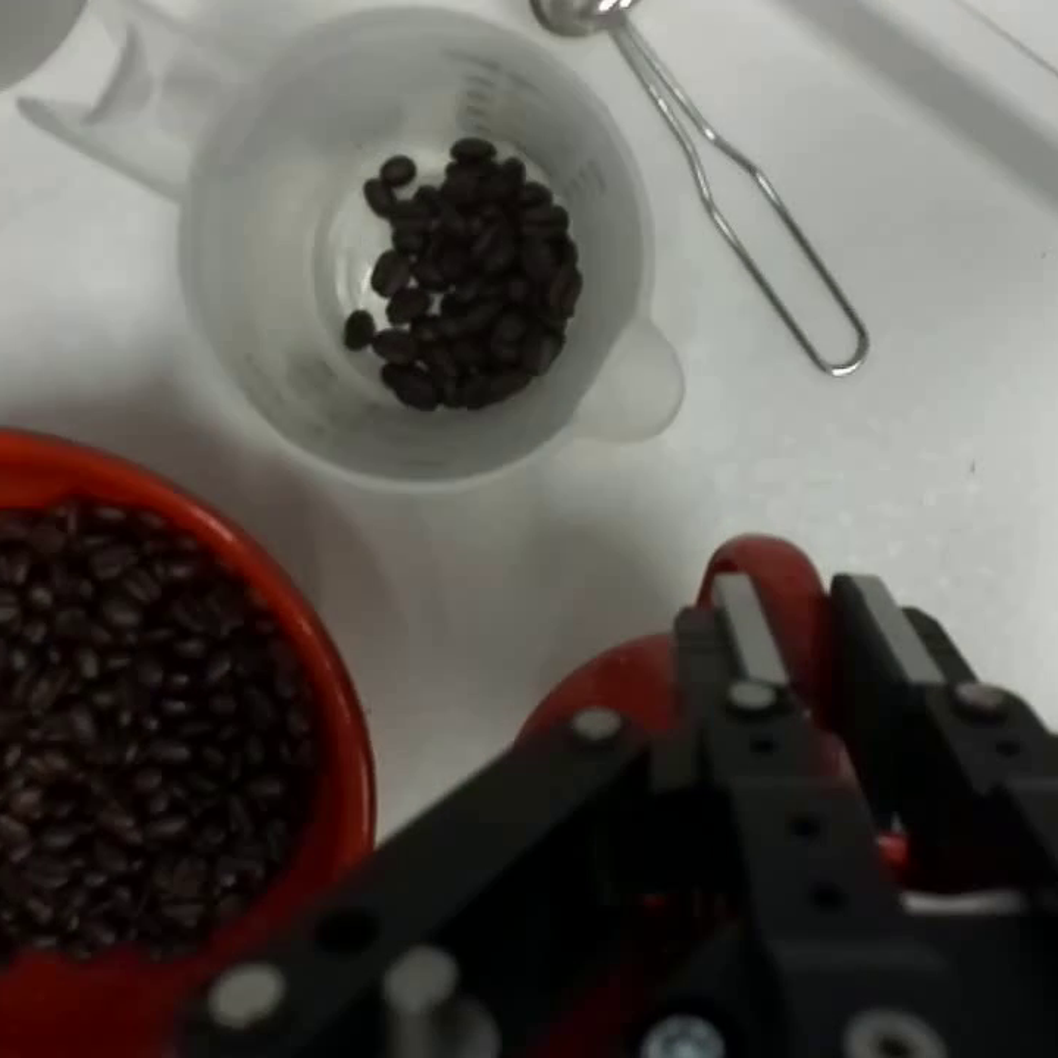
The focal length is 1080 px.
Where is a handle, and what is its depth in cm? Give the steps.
Pixel: (632, 401)
Opposite edges: (610, 442), (667, 339)
Apparent size = sqrt((667 - 610)^2 + (442 - 339)^2) = 118 px
Physical size ≈ 3.0 cm
Distance = focal length * physical size / apparent size = 1080 * 3.0 / 118 = 27.5 cm
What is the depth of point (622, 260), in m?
0.267
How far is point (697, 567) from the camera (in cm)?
29.2
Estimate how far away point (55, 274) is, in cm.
26.7
